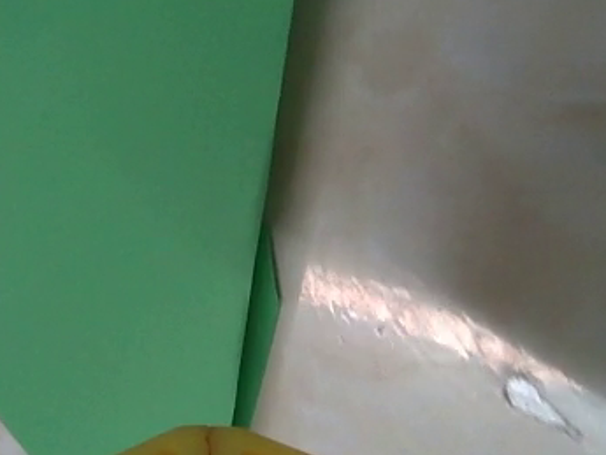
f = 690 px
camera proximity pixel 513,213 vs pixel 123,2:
pixel 513,213
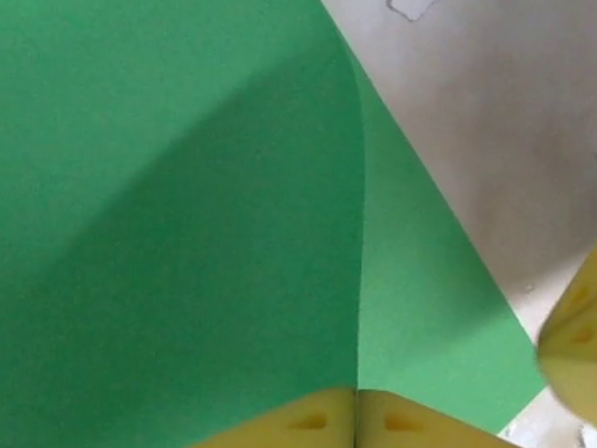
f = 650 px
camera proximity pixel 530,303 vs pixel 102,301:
pixel 102,301
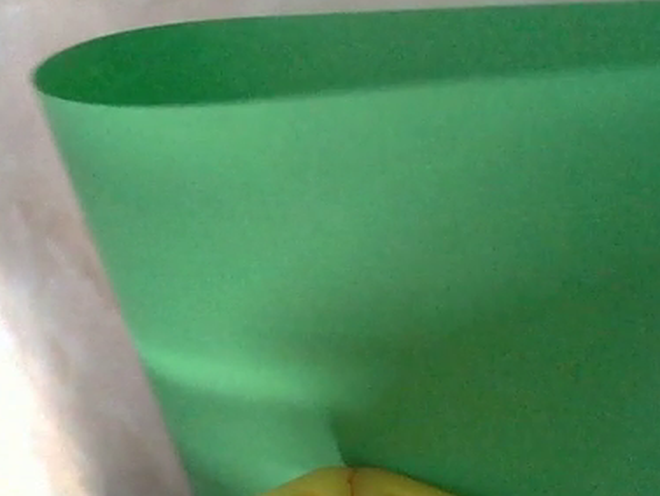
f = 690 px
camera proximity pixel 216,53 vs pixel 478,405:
pixel 478,405
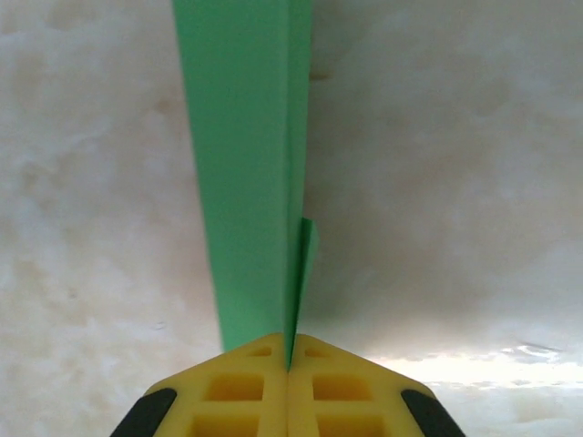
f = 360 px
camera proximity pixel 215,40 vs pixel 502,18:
pixel 502,18
